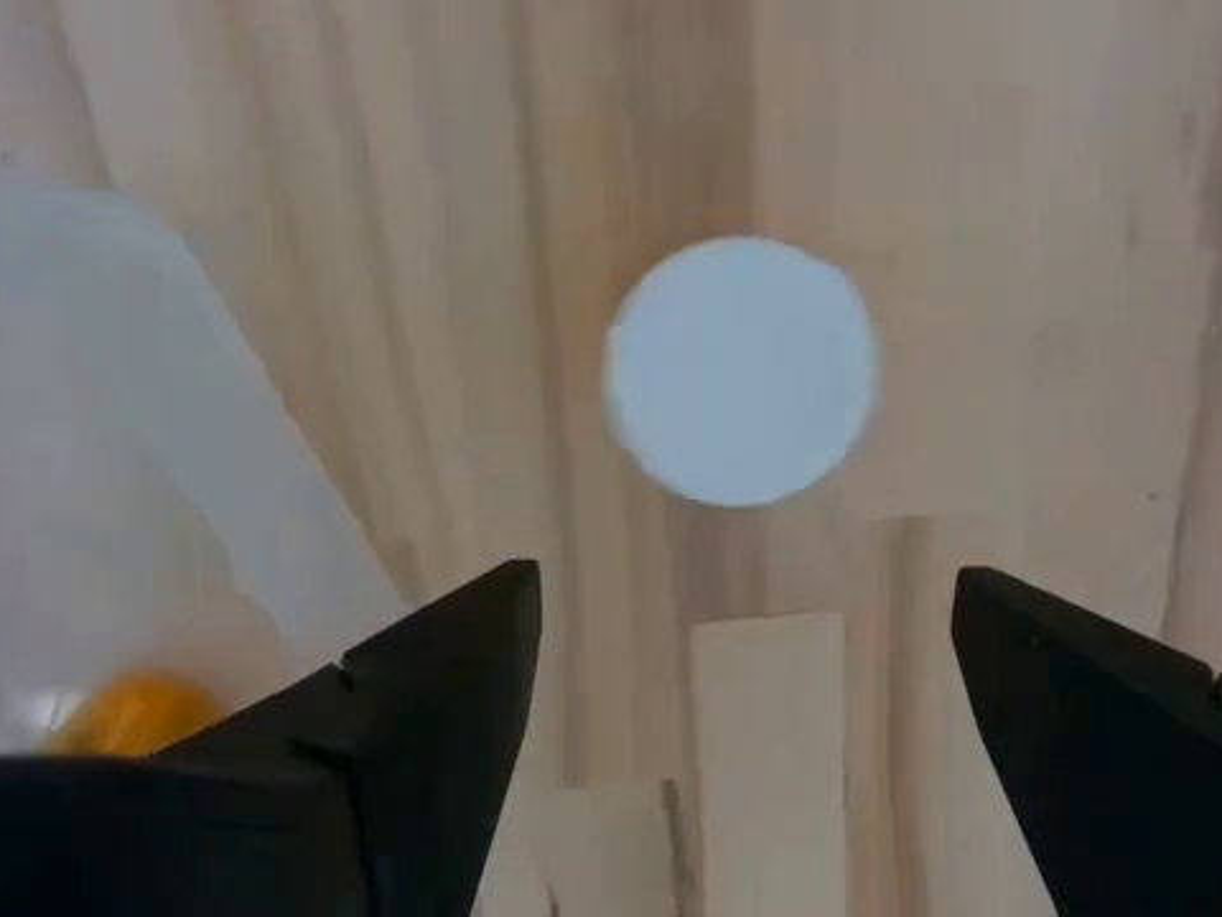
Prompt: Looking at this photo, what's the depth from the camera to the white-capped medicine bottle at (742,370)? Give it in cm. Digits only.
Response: 14.2

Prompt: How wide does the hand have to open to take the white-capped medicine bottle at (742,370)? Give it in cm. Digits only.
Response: 4.7

